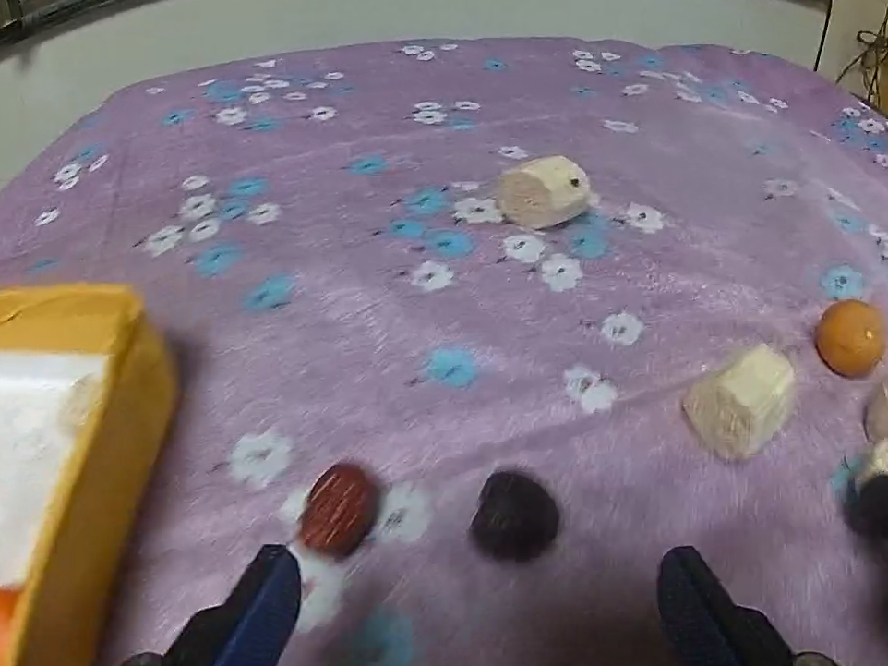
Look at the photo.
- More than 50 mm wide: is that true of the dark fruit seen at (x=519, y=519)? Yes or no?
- No.
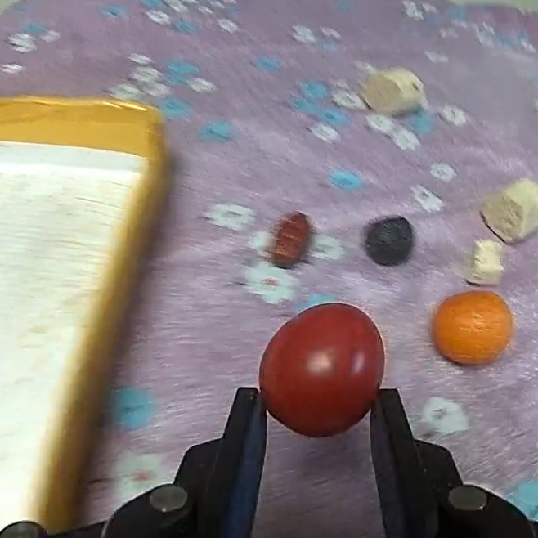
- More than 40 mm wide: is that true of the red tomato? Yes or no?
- No.
